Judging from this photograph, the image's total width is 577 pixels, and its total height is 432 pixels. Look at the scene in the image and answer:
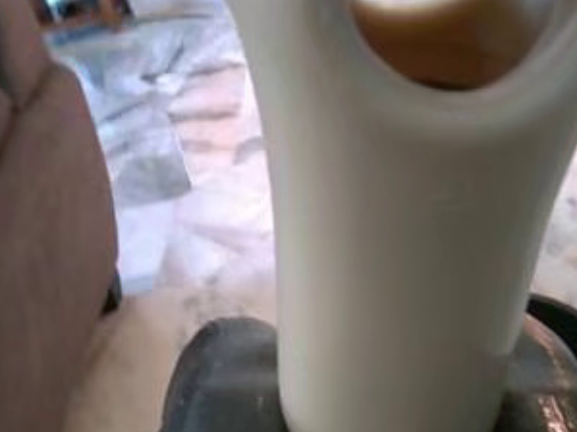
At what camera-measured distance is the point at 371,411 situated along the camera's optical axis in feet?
0.210

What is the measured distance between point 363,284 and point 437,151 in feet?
0.037

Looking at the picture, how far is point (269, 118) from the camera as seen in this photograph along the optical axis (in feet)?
0.205

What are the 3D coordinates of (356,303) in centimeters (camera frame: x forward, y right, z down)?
(6.0, 0.5, 0.7)

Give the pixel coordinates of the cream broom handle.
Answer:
[410,209]

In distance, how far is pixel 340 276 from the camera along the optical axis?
6.0 cm

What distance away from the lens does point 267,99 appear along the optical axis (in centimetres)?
6.3

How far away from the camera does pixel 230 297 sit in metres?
1.445

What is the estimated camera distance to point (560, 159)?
2.48 inches

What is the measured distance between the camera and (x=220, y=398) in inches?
2.76

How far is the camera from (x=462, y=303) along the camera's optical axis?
60mm

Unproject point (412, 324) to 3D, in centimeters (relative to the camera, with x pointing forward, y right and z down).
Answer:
(6.0, 1.0, 0.8)
